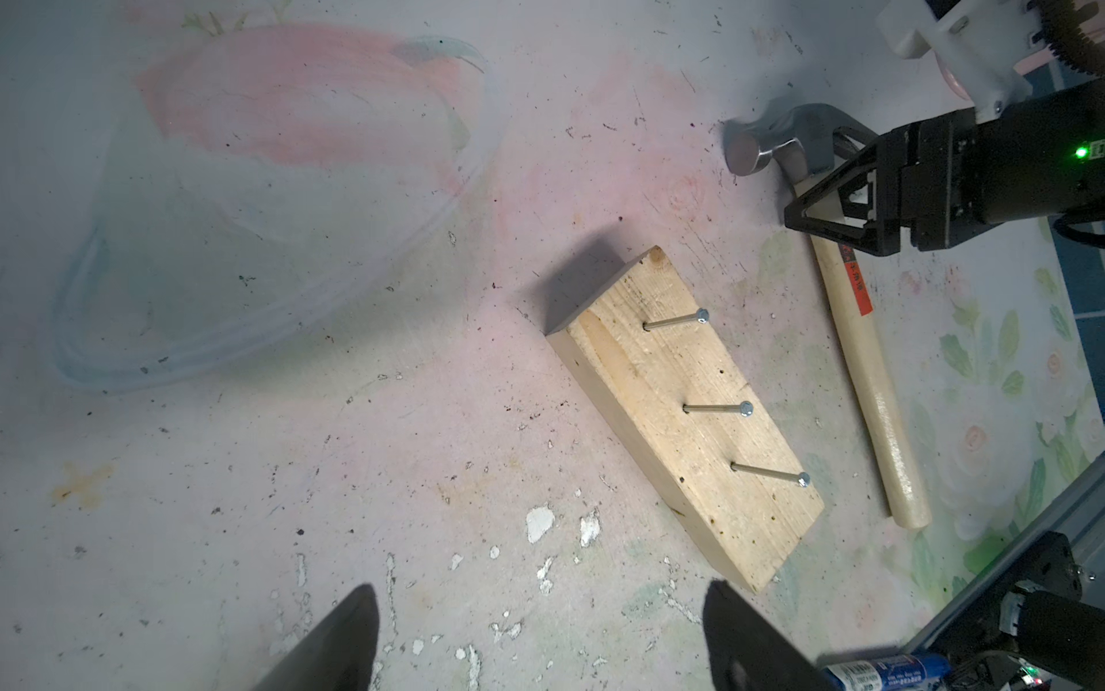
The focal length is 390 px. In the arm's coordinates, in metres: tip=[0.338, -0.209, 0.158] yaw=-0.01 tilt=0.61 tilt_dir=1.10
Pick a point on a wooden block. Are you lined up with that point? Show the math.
Wooden block: pixel (746, 516)
Spot straight below the gripper: (468, 476)
Offset right in the picture ≈ 0.168 m
Offset up in the picture ≈ -0.025 m
Picture right, in the arm's axes = (cos(yaw), sin(yaw)) = (cos(-0.01), sin(-0.01)) = (1.000, -0.010)
Picture up, in the arm's axes = (-sin(yaw), cos(yaw)) = (0.010, 1.000)
Move = offset right * picture right + offset up * picture up = 0.168 * (1.000, -0.010) + (-0.025) * (0.010, 1.000) = (0.168, -0.027) m
New position = tip + move = (0.338, -0.209) + (0.168, -0.027) = (0.506, -0.236) m
Distance to move = sqrt(0.168^2 + (-0.027)^2) = 0.170 m
Lined up (within 0.02 m)? 0.170 >= 0.02, so no
